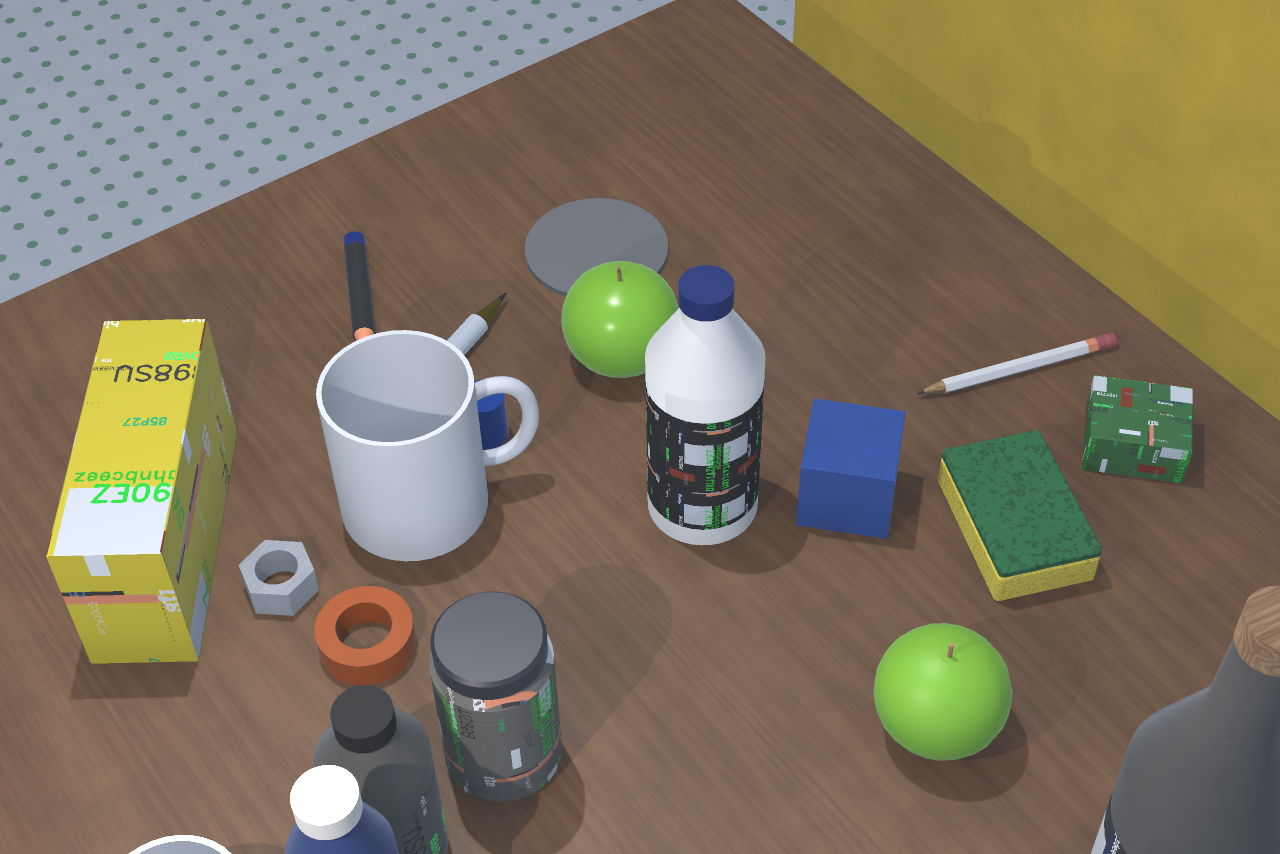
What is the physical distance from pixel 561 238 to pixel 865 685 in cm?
40.7

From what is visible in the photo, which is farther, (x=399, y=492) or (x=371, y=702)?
(x=399, y=492)

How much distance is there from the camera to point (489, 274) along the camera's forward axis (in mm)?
1256

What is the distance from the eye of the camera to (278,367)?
1201 millimetres

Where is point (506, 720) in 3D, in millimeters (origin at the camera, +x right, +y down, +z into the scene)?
(-67, 147, 923)

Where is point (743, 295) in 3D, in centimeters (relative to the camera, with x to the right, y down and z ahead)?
(6.9, -8.8, 123.9)

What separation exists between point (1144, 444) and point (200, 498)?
0.558m

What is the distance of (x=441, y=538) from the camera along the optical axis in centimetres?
108.7

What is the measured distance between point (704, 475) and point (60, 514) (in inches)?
13.92

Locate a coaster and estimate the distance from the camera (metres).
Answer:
[592, 240], 1.271 metres

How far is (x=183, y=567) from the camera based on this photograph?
1020 millimetres

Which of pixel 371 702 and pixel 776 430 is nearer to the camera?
pixel 371 702

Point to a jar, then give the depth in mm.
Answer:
(496, 696), 910 mm

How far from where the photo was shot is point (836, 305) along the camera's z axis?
1.232m

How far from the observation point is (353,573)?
1090 millimetres

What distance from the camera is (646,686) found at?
103.5cm

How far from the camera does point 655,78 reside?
139.4 cm

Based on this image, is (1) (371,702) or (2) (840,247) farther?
(2) (840,247)

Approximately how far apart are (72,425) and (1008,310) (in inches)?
24.09
